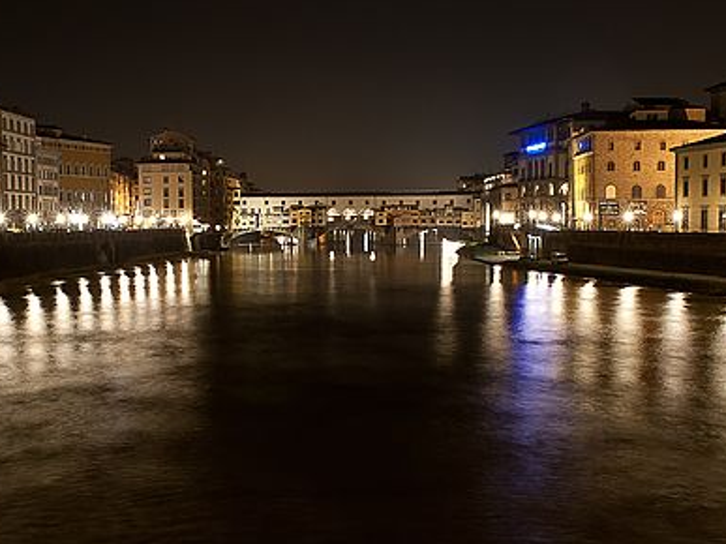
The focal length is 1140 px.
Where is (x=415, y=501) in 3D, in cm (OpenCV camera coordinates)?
(70, 307, 1515)

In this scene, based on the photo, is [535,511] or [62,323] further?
[62,323]

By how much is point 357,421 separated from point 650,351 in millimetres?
15620

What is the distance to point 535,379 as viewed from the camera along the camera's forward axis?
28722mm

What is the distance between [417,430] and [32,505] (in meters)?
8.34

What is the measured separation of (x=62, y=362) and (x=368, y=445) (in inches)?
585

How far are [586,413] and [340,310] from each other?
30487 mm

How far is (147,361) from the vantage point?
1269 inches

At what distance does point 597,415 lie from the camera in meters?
23.0

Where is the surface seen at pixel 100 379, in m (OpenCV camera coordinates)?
(-6.55, 2.69, 28.04)

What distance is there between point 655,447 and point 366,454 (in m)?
4.89

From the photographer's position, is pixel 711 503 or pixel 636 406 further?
pixel 636 406

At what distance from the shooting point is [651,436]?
806 inches

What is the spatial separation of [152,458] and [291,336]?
72.3 feet

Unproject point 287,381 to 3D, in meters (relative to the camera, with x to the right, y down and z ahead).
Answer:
(-1.85, 2.70, 27.87)

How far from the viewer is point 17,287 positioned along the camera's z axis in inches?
2704

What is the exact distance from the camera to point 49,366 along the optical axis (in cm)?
3055

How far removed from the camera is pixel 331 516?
14202 millimetres

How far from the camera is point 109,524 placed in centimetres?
1371

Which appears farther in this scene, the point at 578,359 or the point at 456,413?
the point at 578,359

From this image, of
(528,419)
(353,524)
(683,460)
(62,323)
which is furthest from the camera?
(62,323)

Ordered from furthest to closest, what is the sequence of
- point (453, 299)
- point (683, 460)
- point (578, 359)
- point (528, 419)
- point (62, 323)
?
1. point (453, 299)
2. point (62, 323)
3. point (578, 359)
4. point (528, 419)
5. point (683, 460)

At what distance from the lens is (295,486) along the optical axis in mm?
16018
